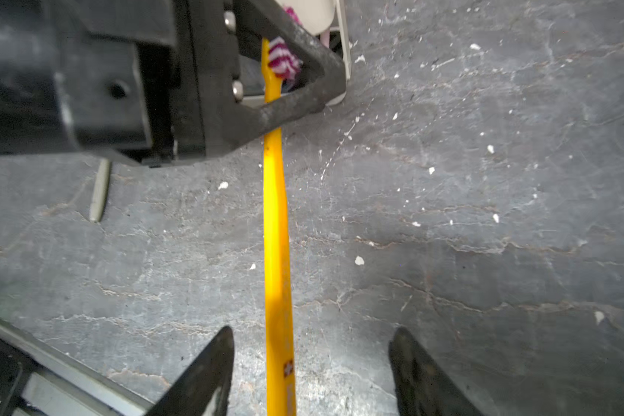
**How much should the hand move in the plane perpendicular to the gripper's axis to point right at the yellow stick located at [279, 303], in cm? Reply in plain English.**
I'd say 1.4 centimeters left and 1.8 centimeters up.

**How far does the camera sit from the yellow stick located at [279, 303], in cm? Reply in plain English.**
I'd say 8.7 centimeters.

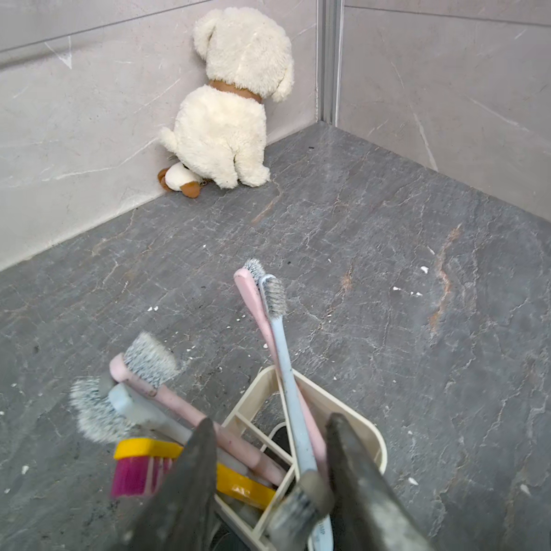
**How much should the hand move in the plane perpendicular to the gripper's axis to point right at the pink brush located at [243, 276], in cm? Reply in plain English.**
I'd say 1.5 centimeters left and 1.1 centimeters up.

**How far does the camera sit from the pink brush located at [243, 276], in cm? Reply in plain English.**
I'd say 15.9 centimeters.

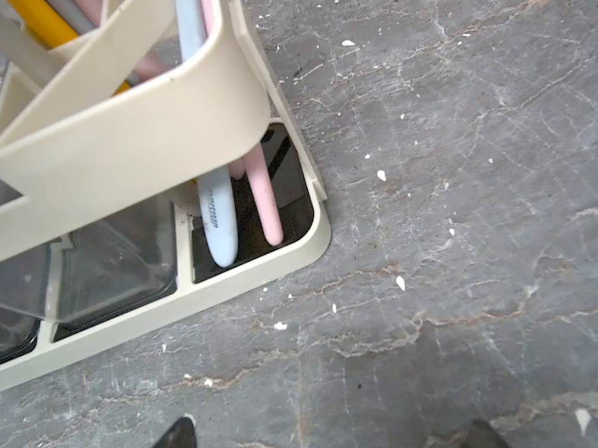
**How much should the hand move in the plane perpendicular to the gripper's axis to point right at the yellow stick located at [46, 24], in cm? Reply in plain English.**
I'd say 9.6 centimeters left and 8.3 centimeters up.

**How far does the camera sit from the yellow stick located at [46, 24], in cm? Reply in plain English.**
I'd say 12.7 centimeters.

